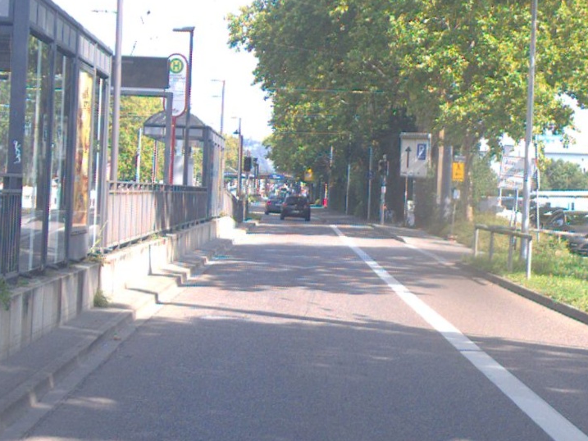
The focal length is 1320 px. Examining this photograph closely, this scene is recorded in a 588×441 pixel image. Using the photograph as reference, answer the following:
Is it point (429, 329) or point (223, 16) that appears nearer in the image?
point (429, 329)

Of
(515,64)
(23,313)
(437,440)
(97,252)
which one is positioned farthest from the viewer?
(515,64)

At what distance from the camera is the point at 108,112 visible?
1732cm

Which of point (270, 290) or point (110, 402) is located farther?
point (270, 290)

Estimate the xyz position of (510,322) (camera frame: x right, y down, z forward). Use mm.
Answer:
(2487, 1117, 15225)

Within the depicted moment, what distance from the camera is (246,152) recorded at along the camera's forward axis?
69596mm

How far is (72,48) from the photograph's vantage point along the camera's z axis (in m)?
14.6

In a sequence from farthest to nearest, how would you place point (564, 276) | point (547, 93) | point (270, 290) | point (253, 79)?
point (253, 79) → point (547, 93) → point (564, 276) → point (270, 290)

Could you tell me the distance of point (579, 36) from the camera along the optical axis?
4853 cm

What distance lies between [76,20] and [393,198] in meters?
60.9

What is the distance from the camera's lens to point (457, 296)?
63.2 feet

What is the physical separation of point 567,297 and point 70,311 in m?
7.44

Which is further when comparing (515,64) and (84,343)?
(515,64)

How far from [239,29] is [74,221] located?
51576mm

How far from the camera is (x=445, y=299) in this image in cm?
1850

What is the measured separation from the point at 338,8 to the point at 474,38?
28.3ft

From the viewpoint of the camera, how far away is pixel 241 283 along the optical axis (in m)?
21.4

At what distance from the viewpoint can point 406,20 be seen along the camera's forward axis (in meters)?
46.5

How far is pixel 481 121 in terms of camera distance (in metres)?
51.2

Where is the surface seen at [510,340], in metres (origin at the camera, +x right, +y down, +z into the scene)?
(2.20, 1.17, 13.46)

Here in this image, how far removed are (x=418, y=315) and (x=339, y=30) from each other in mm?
45635

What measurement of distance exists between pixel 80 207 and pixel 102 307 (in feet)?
3.63

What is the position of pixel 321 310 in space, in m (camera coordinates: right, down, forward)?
(0.34, 1.07, 16.50)
